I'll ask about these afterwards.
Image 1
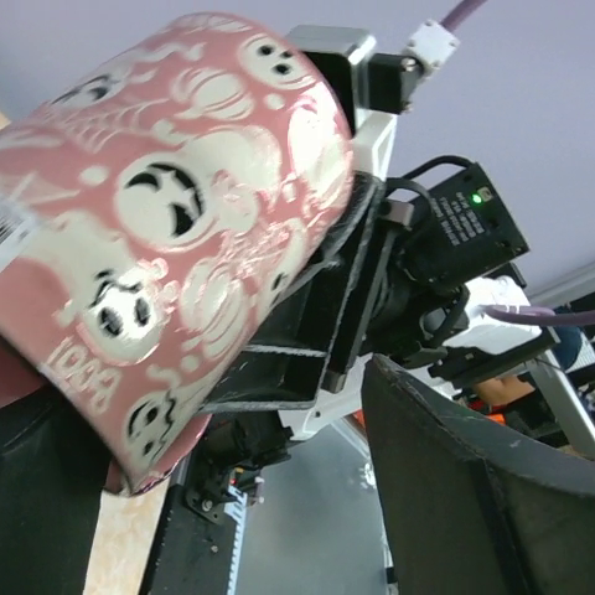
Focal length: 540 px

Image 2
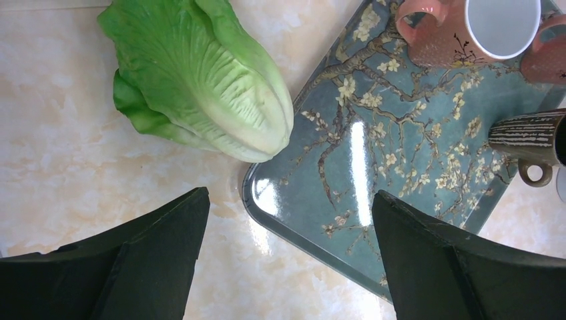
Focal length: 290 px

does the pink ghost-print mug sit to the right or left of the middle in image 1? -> left
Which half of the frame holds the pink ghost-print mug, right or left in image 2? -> right
